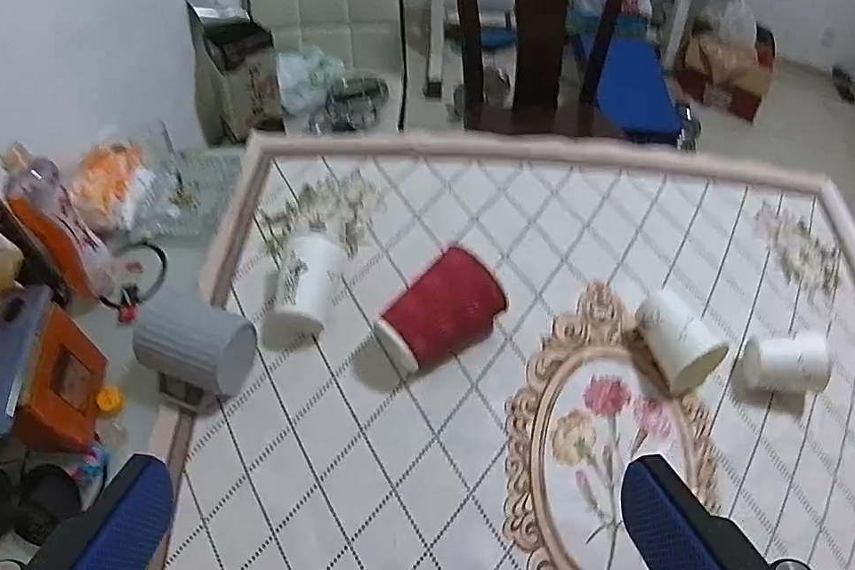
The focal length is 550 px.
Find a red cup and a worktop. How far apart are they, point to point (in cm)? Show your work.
Red cup: at (441, 309), depth: about 48.9 cm
Worktop: at (390, 566), depth: about 41.9 cm
Offset across the image: about 22.0 cm
Depth offset = 48.9 - 41.9 = 7.0 cm
Straight-line distance = sqrt(offset across the image^2 + depth offset^2) = sqrt(22.0^2 + 7.0^2) = 23.1 cm
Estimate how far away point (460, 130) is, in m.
1.82
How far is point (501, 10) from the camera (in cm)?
220.5
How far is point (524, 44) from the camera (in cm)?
115.3
